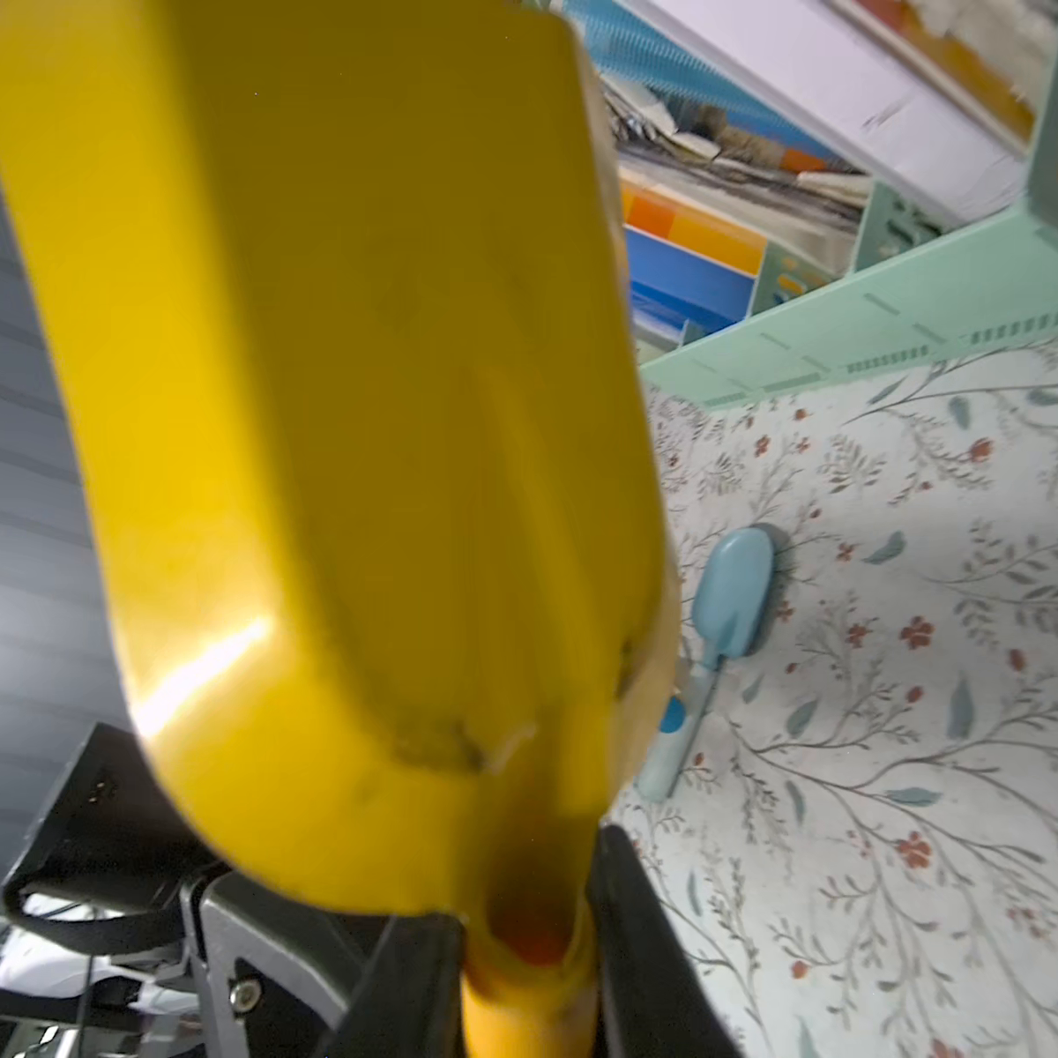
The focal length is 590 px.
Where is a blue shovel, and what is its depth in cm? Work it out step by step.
Position in the image: (730, 600)
Edges: (666, 798), (754, 526)
Apparent size = √((754 − 666)² + (798 − 526)²) = 286 px
Real size ≈ 19.9 cm
Depth = focal length × real size / apparent size = 590 × 19.9 / 286 = 41.1 cm
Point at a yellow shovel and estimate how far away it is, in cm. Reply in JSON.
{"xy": [307, 192], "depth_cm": 5.3}
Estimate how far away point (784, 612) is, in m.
0.40
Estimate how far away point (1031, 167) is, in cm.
22.9
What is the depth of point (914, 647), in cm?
30.6
